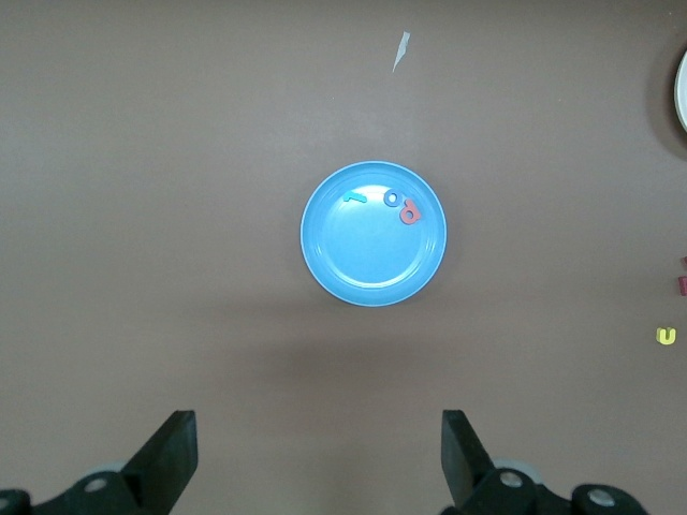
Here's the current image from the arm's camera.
how much the gripper must go left-right, up-down and front-back for touching the blue plate at (365, 259) (inches)? Return JSON. Count right and up and forward as positive. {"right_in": 1.4, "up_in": 1.2, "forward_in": 16.6}
